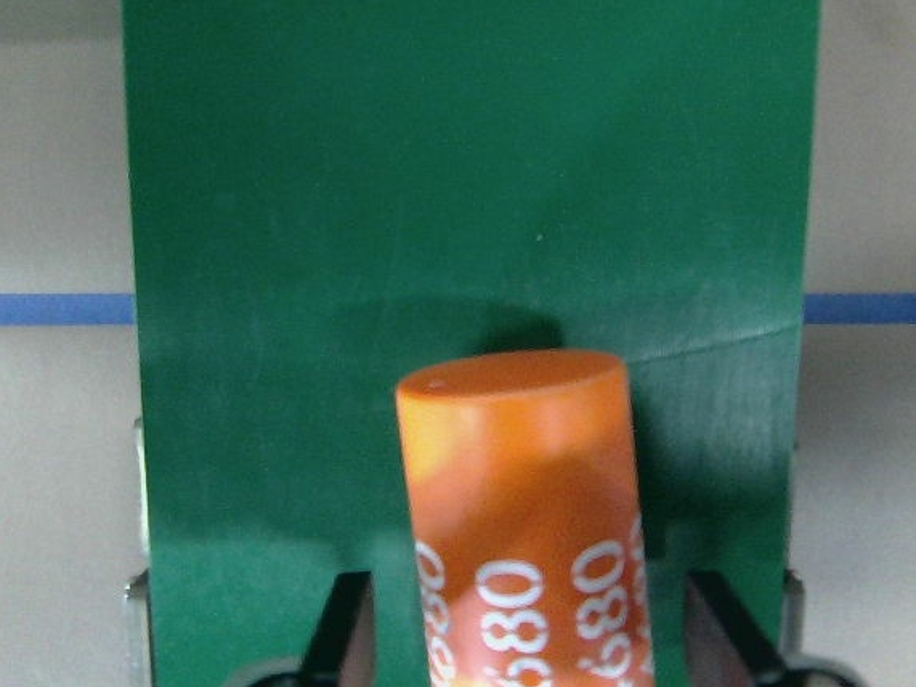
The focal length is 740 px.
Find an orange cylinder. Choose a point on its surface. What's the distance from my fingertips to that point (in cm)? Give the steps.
Where the fingertips would meet: at (534, 600), depth ≈ 16.0 cm
Orange cylinder: at (517, 439), depth ≈ 12.8 cm
Ahead = object depth − fingertip depth = 12.8 − 16.0 = -3.2 cm
Right of the fingertips ≈ -0.5 cm
Down from the fingertips ≈ -4.0 cm
Distance = √(ahead² + right² + down²) = √((-3.2)² + (-0.5)² + (-4.0)²) = 5.1 cm
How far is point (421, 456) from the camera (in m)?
0.137
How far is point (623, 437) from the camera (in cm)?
14.1
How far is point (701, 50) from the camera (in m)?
0.160
